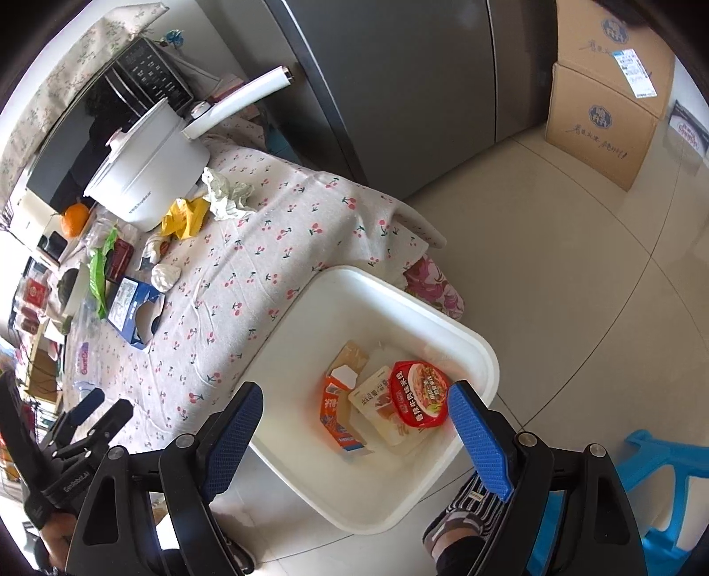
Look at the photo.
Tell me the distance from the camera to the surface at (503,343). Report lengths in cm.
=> Approximately 45.1 centimetres.
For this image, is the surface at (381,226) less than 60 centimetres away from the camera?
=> Yes.
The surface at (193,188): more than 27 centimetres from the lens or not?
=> Yes.
